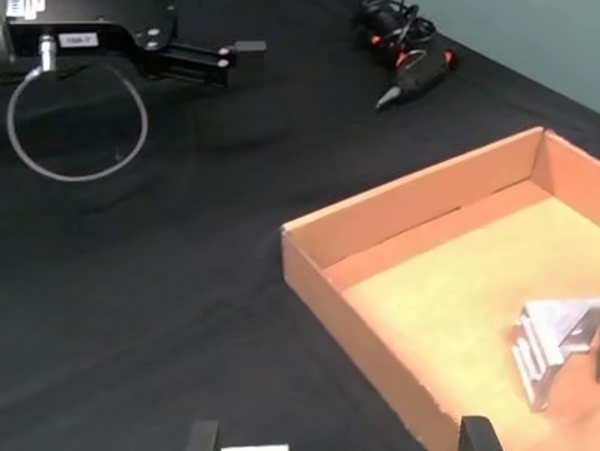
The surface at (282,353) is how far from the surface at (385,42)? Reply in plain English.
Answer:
They're about 33.8 cm apart.
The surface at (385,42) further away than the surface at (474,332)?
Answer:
Yes.
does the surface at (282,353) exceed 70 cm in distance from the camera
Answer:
No.
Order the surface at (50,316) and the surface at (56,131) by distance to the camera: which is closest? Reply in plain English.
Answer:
The surface at (50,316), by the look of it.
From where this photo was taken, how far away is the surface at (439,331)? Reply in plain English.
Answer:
Roughly 31.6 cm from the viewpoint.
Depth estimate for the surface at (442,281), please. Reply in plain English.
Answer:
Close to 34.4 cm.
